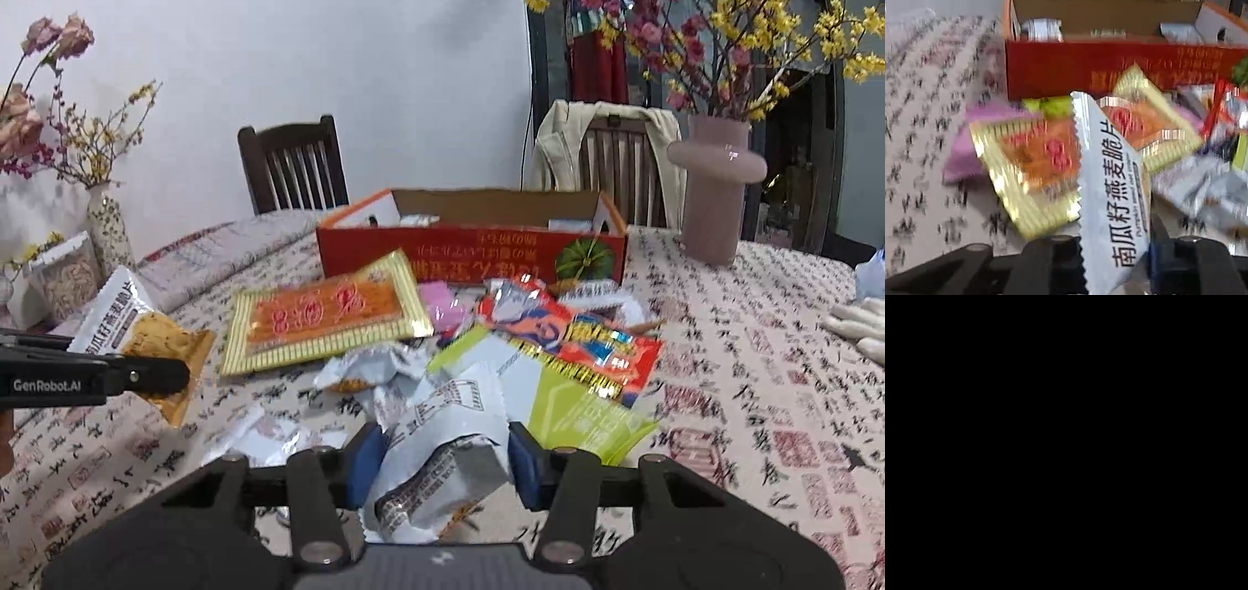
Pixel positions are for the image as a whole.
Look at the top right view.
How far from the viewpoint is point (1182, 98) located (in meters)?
0.409

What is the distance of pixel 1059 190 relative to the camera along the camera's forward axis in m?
0.260

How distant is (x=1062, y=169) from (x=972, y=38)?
1.169 ft

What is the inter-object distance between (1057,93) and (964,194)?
15.8 centimetres

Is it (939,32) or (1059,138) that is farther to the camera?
(939,32)

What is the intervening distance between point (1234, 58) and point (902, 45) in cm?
43.4

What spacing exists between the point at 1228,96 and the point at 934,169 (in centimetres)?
27.5

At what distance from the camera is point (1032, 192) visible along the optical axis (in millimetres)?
257

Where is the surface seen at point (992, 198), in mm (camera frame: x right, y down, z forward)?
(-54, 36, 276)

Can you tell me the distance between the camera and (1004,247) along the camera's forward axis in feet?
0.784

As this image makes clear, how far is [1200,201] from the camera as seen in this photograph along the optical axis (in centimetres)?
24.3

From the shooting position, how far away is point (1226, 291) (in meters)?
0.071

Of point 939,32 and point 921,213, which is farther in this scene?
point 939,32

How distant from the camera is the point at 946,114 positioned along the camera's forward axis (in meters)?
0.370

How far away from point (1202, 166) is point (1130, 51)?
0.507ft

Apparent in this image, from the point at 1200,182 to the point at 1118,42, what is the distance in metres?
0.174

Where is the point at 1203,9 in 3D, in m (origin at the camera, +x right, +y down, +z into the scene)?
(0.215, -0.222, 0.566)

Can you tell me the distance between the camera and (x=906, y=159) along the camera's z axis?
307 mm

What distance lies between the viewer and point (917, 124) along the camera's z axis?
0.352 m

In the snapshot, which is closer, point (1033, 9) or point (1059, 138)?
point (1059, 138)

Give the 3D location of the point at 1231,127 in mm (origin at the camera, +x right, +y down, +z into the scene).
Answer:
(146, -17, 323)
